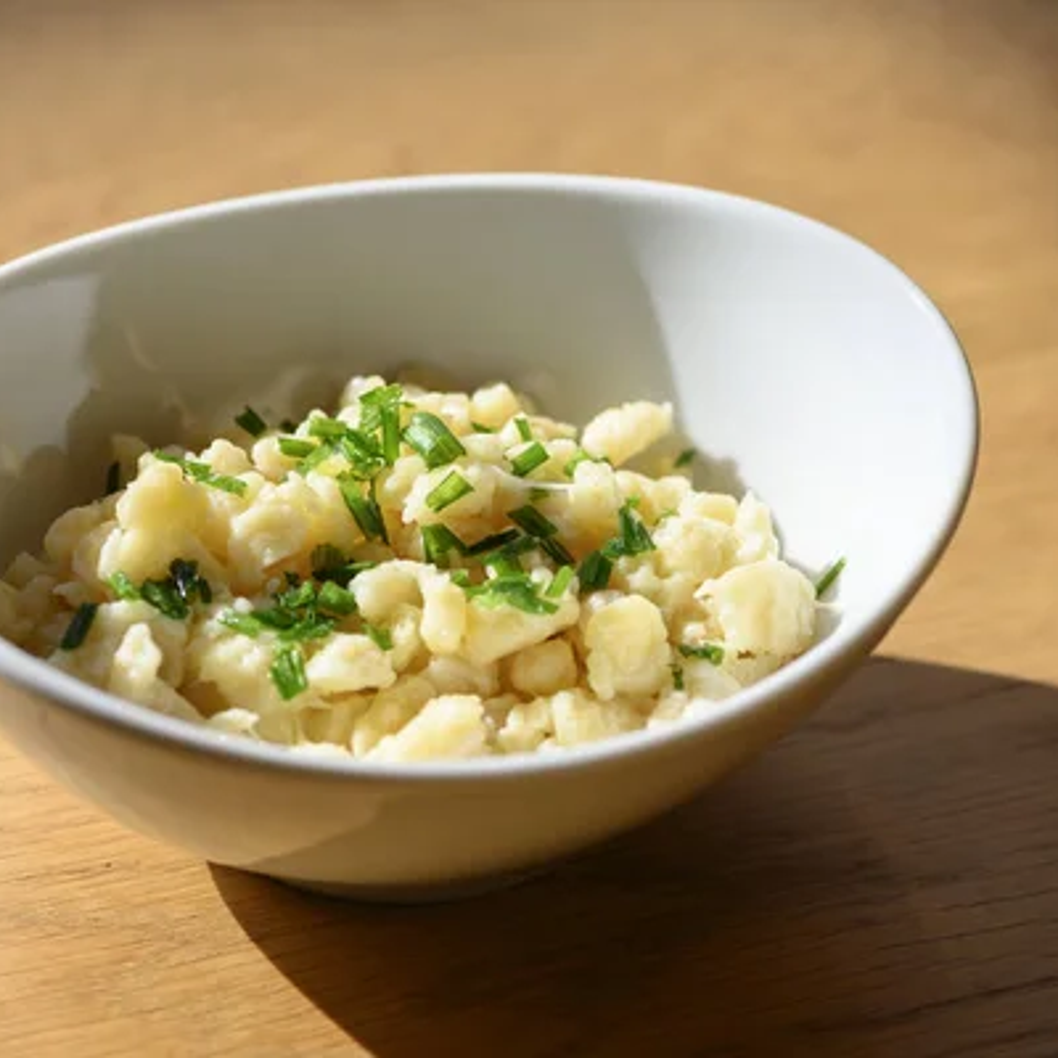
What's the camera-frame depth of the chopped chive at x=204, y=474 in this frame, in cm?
47.2 cm
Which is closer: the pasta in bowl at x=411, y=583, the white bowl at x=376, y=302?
The pasta in bowl
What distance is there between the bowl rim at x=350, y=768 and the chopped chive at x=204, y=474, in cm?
9.6 cm
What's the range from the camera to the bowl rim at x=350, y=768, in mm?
390 mm
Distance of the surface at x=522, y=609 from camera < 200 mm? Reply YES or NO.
NO
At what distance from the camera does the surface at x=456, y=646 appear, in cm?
44.1 cm
